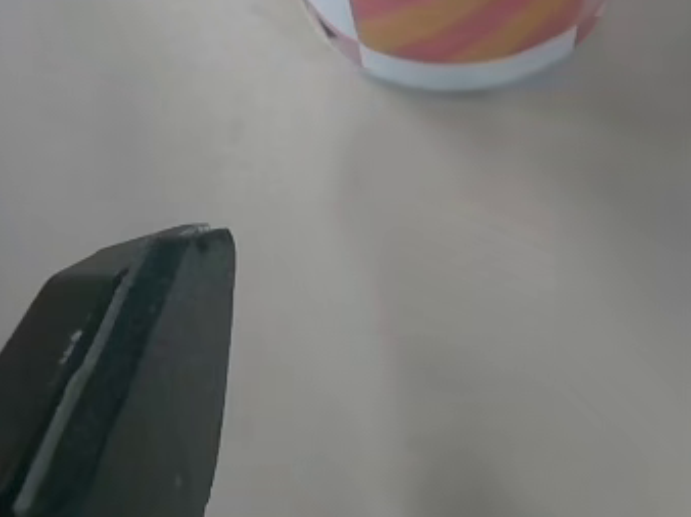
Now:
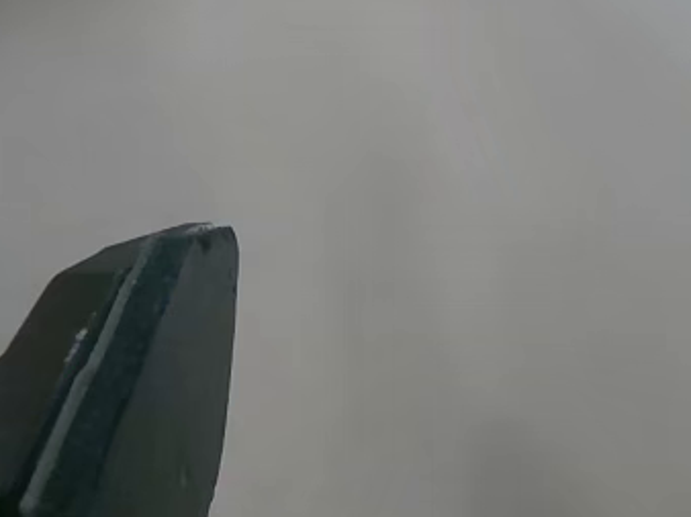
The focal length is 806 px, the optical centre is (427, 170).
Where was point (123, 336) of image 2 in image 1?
on the gripper
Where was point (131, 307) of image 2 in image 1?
on the gripper
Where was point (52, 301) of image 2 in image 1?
on the gripper
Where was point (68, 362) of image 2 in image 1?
on the gripper
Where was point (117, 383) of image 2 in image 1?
on the gripper
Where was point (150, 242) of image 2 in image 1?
on the gripper
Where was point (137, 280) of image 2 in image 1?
on the gripper
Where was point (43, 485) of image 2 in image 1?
on the gripper
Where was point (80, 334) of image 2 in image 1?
on the gripper
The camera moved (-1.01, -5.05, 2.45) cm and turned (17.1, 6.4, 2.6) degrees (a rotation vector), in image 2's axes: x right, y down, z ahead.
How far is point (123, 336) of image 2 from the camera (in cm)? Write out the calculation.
Same point in image 1: it moves with the camera, so can't triangulate
Depth ≈ 6.7 cm
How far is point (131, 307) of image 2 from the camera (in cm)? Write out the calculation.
Same point in image 1: it moves with the camera, so can't triangulate
Depth ≈ 7.0 cm
